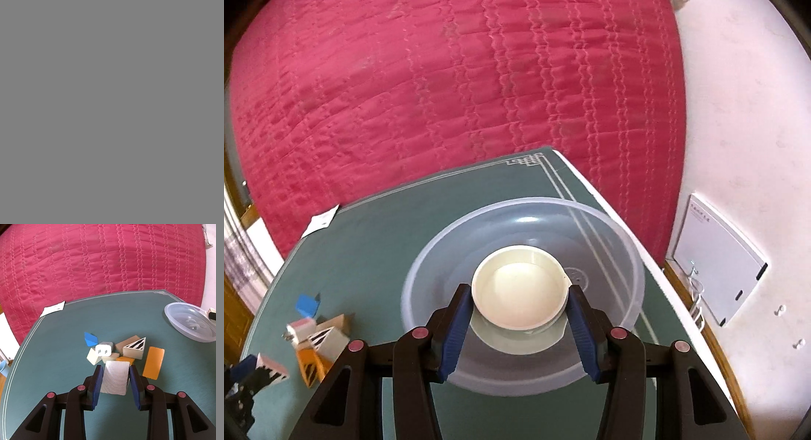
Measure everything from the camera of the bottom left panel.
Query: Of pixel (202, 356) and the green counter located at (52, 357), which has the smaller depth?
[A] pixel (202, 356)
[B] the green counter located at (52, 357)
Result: A
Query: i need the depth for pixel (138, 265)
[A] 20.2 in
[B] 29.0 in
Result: A
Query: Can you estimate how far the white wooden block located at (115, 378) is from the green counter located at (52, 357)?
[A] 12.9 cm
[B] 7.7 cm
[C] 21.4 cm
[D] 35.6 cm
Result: C
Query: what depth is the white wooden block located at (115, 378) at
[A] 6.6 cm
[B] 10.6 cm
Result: B
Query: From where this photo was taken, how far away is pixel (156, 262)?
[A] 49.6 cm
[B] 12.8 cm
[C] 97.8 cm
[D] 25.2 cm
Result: A
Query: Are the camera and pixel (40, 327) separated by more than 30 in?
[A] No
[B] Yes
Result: A
